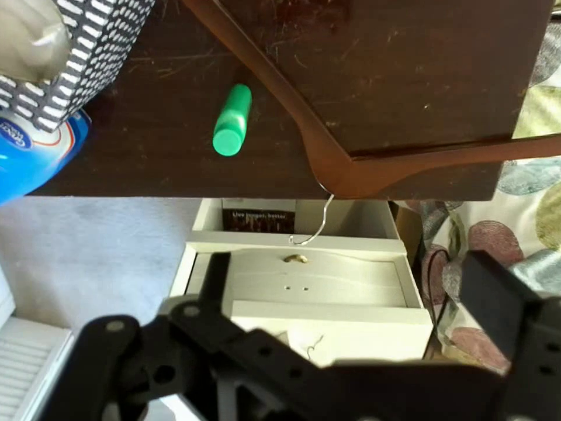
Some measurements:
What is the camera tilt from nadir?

approximately 34 deg

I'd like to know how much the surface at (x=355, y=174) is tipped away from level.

approximately 1 deg

